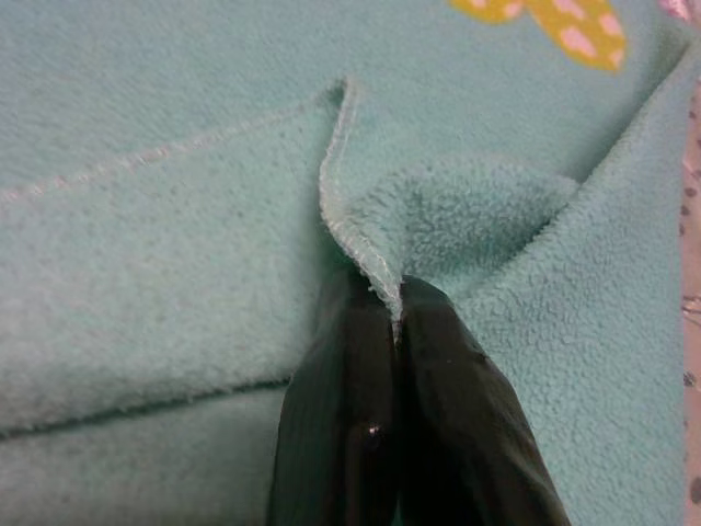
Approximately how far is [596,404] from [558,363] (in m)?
0.014

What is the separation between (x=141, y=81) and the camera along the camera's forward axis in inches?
4.23

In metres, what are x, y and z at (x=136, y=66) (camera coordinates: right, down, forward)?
(-0.054, -0.048, 0.109)

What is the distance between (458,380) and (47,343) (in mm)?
65

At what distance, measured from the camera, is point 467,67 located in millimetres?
166

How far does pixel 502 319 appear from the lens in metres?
0.095

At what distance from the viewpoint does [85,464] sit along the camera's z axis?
71 millimetres

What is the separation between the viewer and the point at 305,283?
0.093 metres

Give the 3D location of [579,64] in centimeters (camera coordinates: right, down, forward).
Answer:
(10.2, -9.0, 20.1)

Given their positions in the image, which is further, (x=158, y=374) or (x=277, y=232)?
(x=277, y=232)

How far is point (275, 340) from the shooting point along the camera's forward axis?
85 millimetres

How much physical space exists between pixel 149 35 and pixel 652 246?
5.90 inches

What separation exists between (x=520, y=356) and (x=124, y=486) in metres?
0.080

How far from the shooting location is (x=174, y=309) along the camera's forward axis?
8.2cm

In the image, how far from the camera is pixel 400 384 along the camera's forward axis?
0.067m

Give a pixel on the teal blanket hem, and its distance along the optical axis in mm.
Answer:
(362,247), 87 mm

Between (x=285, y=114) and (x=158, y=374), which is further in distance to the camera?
(x=285, y=114)

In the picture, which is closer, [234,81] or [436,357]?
[436,357]
